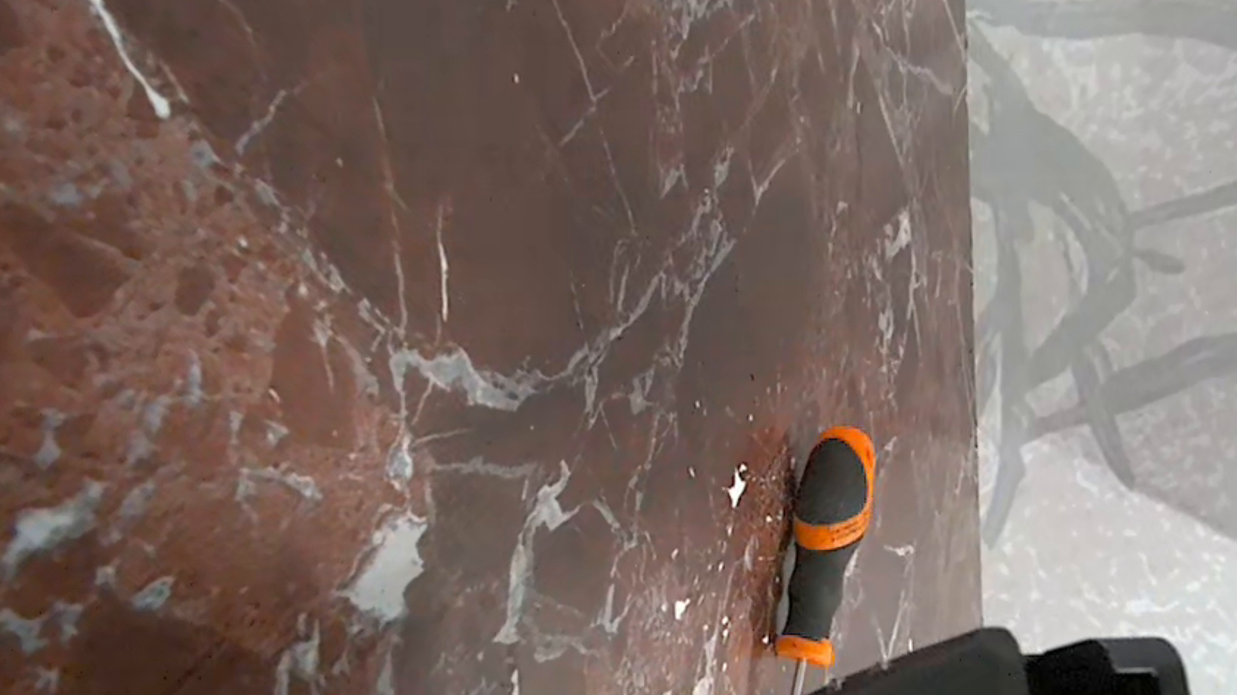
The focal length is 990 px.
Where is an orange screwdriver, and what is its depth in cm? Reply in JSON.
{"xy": [826, 547], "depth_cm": 34.0}
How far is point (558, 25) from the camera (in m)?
0.221
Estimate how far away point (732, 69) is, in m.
0.304
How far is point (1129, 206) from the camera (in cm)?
64.2
